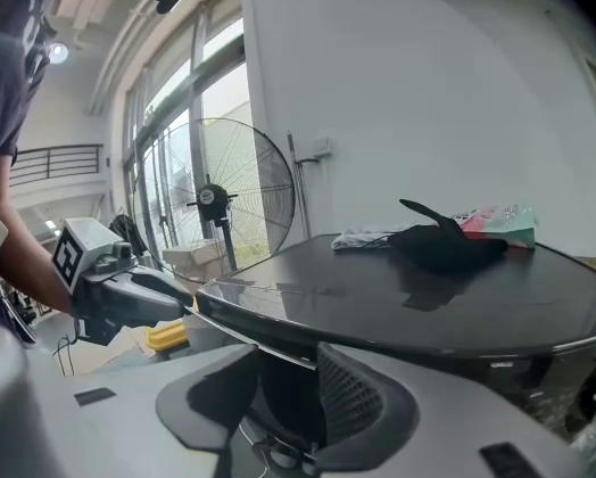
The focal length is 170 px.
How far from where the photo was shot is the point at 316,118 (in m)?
0.832

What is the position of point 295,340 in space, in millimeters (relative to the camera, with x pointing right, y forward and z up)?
(-1, 120, -79)

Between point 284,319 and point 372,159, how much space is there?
87.0 centimetres

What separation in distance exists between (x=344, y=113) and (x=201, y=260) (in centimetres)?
124.9

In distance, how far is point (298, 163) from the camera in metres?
0.879

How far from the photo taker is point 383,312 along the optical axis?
12.2 centimetres

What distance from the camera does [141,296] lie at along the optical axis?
0.457 ft

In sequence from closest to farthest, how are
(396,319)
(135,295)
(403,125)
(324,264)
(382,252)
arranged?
1. (396,319)
2. (135,295)
3. (324,264)
4. (382,252)
5. (403,125)

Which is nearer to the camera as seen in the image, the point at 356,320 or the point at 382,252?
the point at 356,320

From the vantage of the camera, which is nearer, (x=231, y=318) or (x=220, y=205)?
(x=231, y=318)

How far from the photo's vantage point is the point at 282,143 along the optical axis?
925mm

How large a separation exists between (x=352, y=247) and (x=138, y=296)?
0.357m

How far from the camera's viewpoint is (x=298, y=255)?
325 mm

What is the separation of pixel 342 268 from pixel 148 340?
799 mm

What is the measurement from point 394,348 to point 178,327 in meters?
0.800

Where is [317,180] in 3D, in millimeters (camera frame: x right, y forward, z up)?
(105, 888, 306)

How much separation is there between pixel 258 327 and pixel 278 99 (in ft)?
3.886

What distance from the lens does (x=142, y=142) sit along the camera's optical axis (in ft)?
7.095

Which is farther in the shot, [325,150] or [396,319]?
[325,150]

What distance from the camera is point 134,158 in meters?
2.382

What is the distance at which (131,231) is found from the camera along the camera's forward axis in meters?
2.183

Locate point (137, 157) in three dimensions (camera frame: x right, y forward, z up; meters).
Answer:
(-2.921, 2.312, 1.618)

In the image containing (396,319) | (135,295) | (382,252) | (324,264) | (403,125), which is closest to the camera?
(396,319)
